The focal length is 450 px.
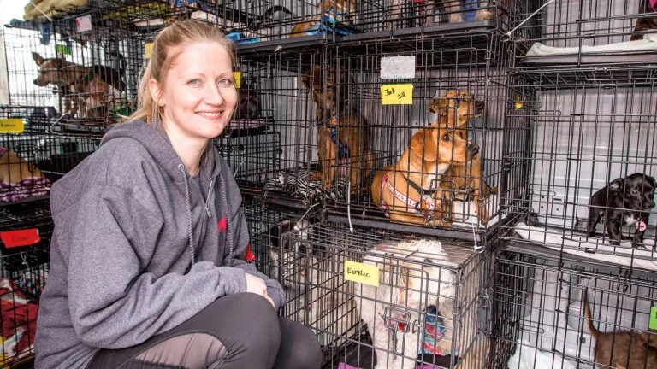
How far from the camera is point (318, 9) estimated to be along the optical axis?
2.85 metres

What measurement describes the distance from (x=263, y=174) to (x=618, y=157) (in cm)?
212

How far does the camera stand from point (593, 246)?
2102 mm

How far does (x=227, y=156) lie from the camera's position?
2729mm

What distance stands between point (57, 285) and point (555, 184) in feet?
8.53

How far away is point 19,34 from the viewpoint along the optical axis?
12.5ft

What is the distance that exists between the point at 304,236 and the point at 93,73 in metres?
2.23

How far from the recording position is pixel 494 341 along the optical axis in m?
2.35

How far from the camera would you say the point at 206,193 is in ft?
5.26

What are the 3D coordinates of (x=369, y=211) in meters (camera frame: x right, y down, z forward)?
(0.21, 0.14, 2.29)

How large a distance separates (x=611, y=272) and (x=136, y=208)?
242 cm

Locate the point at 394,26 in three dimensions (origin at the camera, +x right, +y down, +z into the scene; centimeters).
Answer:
(42, -100, 280)

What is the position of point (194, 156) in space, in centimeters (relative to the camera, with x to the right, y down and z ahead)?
(-47, -10, 156)

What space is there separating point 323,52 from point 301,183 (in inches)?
28.6

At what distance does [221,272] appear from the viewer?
1391 millimetres

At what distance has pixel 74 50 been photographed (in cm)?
395

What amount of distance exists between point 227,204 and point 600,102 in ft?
7.18

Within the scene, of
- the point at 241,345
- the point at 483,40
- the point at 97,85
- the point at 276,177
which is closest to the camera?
the point at 241,345

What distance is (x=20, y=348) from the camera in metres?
2.32

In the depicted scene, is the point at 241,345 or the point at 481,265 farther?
the point at 481,265

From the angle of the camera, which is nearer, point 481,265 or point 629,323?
point 481,265

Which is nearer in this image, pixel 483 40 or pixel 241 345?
pixel 241 345

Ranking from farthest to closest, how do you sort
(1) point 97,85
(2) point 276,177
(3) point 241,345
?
(1) point 97,85
(2) point 276,177
(3) point 241,345
